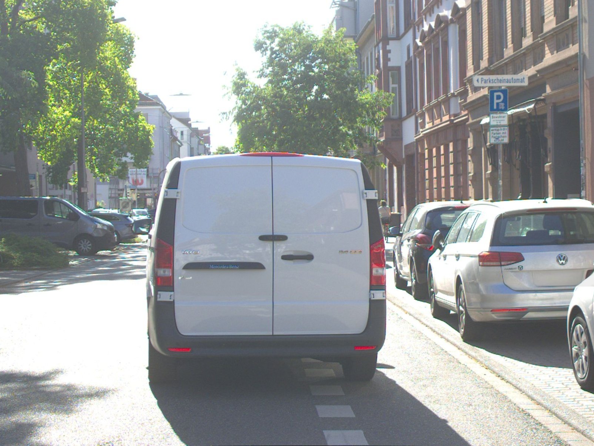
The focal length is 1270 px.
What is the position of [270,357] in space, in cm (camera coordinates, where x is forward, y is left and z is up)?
(939, 20, -99)

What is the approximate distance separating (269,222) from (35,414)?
2.18 metres

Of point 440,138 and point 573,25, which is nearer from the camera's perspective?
point 573,25

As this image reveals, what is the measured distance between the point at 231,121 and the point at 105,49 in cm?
532

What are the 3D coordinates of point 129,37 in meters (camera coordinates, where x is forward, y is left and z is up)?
(49.16, 6.49, 7.10)

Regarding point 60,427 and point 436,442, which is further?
point 60,427

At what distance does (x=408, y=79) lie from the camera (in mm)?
56389

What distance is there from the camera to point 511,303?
41.3 feet

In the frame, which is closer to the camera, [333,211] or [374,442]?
[374,442]

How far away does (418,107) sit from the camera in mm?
54902

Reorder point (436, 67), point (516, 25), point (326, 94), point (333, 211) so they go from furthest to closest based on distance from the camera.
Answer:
1. point (436, 67)
2. point (326, 94)
3. point (516, 25)
4. point (333, 211)

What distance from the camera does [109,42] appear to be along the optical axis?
46014 millimetres

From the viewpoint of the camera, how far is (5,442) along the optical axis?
26.6ft

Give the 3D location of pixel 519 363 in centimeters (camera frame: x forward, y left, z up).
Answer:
(1207, -211, -133)

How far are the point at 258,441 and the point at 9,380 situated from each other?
3.65 metres

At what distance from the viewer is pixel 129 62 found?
5128 cm

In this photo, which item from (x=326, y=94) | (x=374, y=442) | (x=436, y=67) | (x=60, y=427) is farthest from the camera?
(x=436, y=67)

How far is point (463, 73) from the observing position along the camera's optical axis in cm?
4194

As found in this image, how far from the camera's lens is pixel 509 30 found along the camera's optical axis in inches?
1373

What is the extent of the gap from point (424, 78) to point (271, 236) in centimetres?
4410

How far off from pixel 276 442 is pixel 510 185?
91.8 feet

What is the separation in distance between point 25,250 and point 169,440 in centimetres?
2526

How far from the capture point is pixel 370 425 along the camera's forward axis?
882cm
